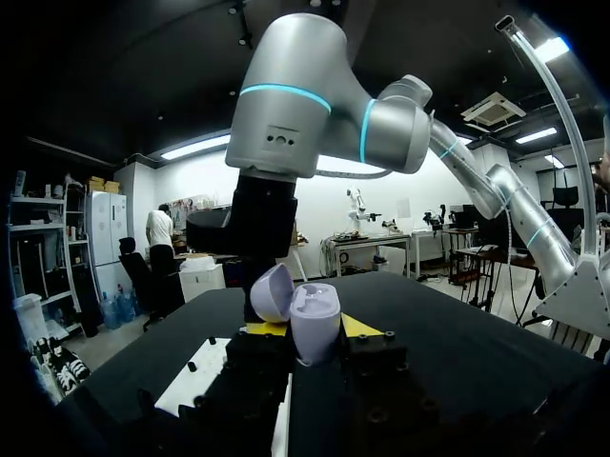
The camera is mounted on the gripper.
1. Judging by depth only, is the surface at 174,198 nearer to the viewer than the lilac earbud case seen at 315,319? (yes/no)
No.
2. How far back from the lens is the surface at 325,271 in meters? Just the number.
3.10
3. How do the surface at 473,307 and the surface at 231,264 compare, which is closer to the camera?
surface at 473,307
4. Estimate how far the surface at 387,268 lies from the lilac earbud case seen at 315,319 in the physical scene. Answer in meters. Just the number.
3.00
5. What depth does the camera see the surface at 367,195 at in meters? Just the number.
3.16
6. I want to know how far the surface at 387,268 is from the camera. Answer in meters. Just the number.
2.89
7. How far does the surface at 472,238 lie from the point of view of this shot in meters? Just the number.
2.56
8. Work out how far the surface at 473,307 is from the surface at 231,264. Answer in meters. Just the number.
2.78
